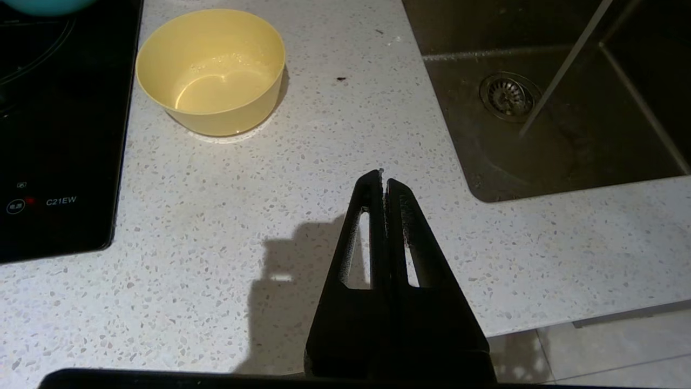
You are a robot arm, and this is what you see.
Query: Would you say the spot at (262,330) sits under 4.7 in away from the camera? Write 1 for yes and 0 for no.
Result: 0
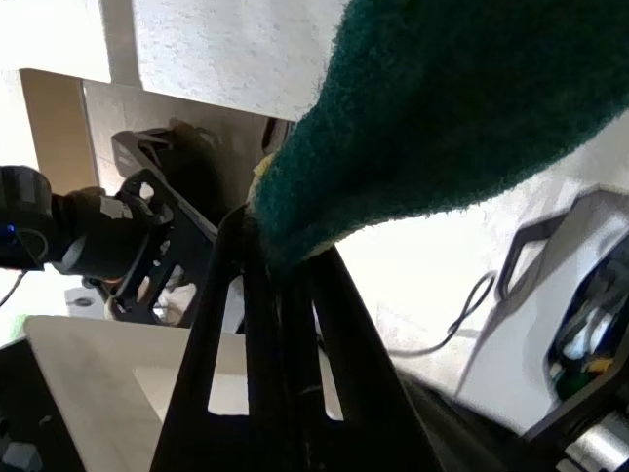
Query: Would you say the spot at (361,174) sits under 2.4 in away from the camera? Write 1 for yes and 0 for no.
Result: 0
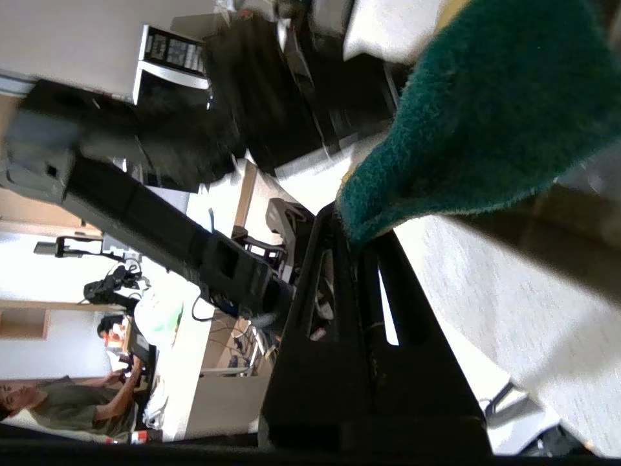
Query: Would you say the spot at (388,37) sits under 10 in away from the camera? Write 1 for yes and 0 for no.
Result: 0
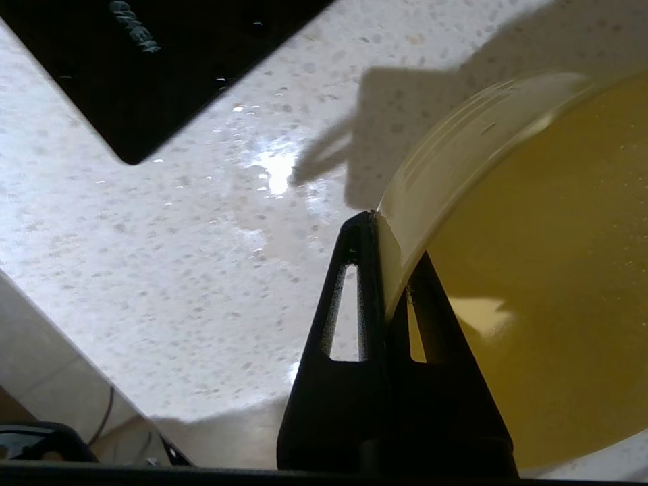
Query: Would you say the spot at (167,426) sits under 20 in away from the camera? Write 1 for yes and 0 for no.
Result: 1
